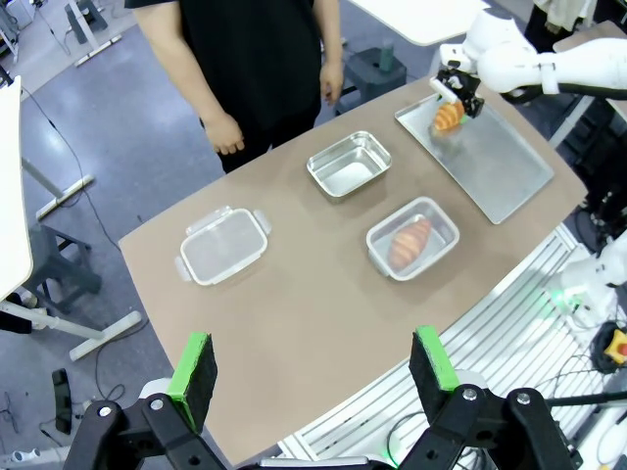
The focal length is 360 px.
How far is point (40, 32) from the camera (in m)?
2.839
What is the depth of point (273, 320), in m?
0.730
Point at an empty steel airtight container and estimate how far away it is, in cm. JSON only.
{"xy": [350, 164], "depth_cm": 87.7}
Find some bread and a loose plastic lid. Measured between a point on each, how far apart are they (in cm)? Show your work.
Bread: at (446, 117), depth ~ 88.7 cm
Loose plastic lid: at (223, 257), depth ~ 78.0 cm
Offset across the image ~ 67.5 cm
Depth offset = 88.7 - 78.0 = 10.7 cm
Distance = sqrt(offset across the image**2 + depth offset**2) = sqrt(67.5**2 + 10.7**2) = 68.3 cm
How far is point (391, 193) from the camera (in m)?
0.842
